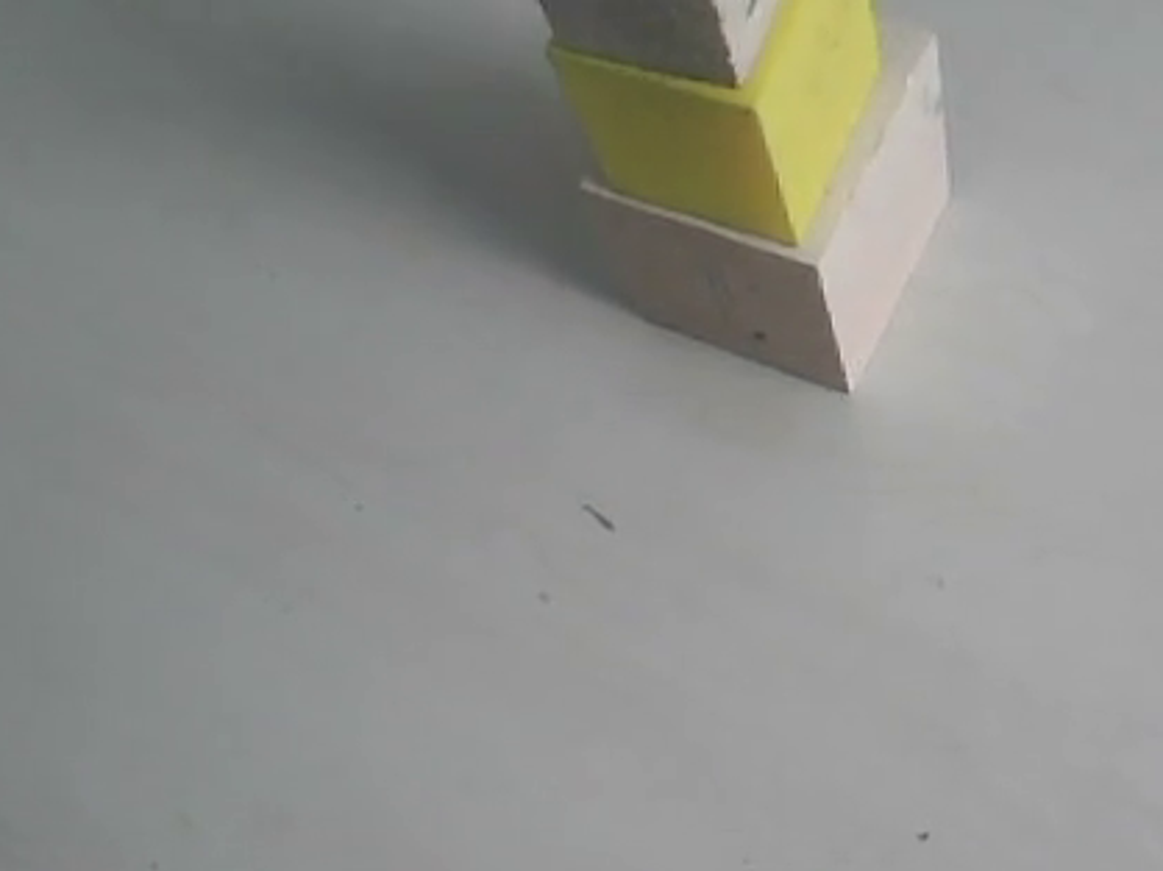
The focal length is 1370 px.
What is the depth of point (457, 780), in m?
0.437
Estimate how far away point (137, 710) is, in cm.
46.6
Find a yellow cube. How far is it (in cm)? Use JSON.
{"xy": [747, 154], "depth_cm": 35.0}
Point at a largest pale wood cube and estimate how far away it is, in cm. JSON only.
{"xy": [802, 307], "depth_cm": 40.9}
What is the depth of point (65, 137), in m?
0.548
